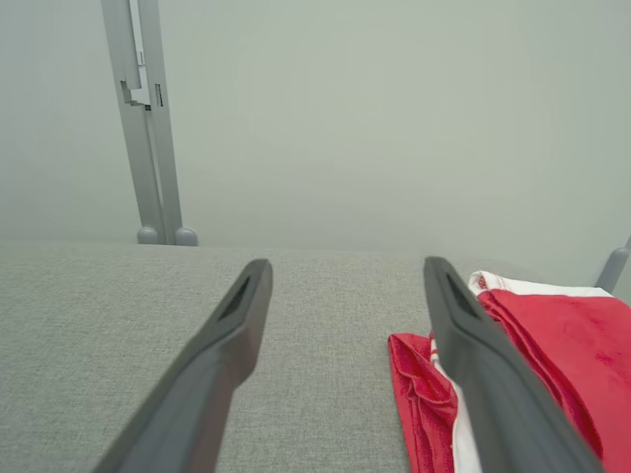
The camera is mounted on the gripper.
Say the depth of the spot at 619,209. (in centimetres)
Approximately 76.1 cm.
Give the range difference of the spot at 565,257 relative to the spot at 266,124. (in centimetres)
Approximately 15.0 cm.
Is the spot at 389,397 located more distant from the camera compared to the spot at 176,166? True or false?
False.
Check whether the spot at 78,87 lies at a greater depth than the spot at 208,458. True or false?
True.
